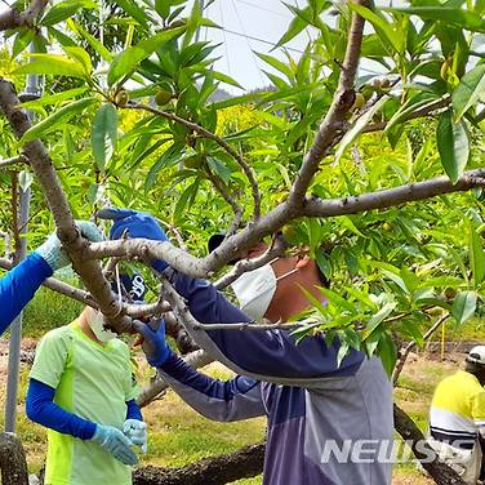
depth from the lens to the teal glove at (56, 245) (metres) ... 2.09
